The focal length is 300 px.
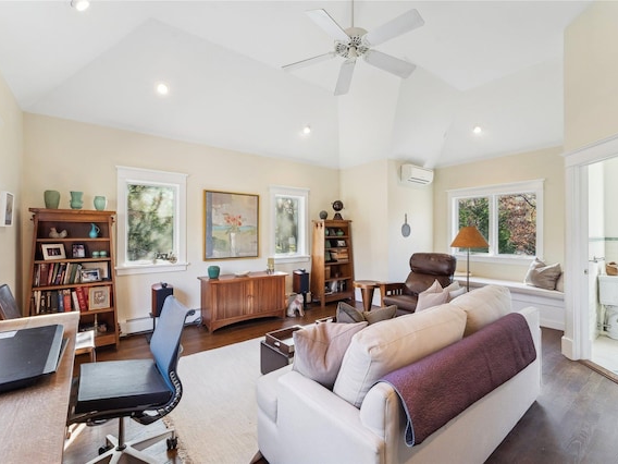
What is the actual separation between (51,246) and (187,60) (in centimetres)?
262

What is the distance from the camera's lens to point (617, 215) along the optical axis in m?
4.05

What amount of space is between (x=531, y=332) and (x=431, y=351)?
1.30m

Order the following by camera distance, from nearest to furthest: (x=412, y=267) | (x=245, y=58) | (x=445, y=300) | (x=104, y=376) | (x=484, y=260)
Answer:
(x=104, y=376) < (x=445, y=300) < (x=245, y=58) < (x=412, y=267) < (x=484, y=260)

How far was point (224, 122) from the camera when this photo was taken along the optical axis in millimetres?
4494

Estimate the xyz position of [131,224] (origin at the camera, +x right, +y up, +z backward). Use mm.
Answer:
(-2404, 93, -4127)

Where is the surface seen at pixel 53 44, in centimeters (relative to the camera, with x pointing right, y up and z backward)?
(-220, 162, -264)

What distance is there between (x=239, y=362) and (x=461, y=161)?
5327mm

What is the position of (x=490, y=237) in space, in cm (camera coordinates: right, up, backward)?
(334, -11, -559)

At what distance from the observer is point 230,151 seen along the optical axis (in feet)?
16.2

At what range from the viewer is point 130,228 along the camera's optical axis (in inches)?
162

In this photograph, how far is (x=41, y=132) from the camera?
3.51 meters

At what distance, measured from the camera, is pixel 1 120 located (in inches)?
101

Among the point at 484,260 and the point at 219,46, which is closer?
the point at 219,46

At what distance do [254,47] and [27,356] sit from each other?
360cm

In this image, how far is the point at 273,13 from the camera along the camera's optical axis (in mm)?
3061

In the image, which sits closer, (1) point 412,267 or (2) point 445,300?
(2) point 445,300

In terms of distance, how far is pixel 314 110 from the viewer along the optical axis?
489 centimetres

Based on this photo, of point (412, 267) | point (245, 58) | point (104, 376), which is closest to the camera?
point (104, 376)

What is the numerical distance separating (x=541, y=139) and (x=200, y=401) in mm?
5834

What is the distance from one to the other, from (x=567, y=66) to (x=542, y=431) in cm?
347

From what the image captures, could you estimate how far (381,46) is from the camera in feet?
11.8

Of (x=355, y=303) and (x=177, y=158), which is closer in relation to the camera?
(x=177, y=158)
